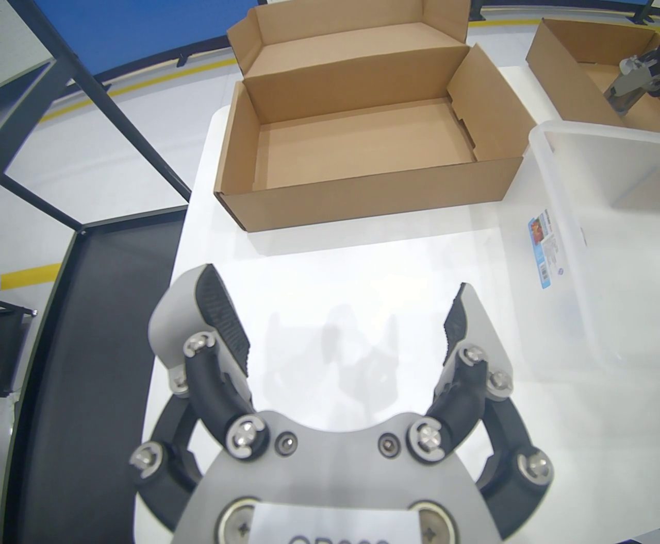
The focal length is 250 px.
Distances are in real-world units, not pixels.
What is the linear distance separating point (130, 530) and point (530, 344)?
55.5 centimetres

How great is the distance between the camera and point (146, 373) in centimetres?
40.4

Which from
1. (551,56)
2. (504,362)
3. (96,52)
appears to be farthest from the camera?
(96,52)

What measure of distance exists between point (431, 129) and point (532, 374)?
311mm

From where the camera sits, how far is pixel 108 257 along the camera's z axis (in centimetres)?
52.5

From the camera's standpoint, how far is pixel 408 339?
0.22 m

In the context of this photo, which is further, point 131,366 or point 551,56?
point 131,366

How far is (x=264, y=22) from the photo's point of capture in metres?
0.39

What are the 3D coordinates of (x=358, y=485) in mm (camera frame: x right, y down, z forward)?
(7, 47, 52)

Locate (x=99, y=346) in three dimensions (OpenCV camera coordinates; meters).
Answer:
(-0.424, 0.136, 0.438)

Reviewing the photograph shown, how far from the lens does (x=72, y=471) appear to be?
1.140 ft

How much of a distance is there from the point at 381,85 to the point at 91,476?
2.388 ft

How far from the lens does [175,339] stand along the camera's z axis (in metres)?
0.09

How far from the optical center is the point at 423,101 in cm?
35.3

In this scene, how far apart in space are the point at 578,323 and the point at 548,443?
0.367ft

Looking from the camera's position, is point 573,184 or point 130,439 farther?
point 130,439

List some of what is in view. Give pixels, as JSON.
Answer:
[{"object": "clear bin", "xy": [562, 206]}]

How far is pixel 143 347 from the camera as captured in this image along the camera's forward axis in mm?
425
